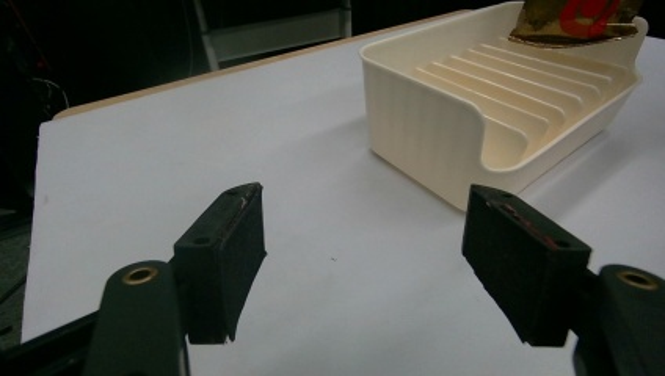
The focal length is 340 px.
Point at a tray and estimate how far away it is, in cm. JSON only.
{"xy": [424, 118], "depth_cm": 23.4}
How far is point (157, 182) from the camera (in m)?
0.30
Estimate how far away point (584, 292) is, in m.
0.07
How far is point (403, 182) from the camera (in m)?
0.29
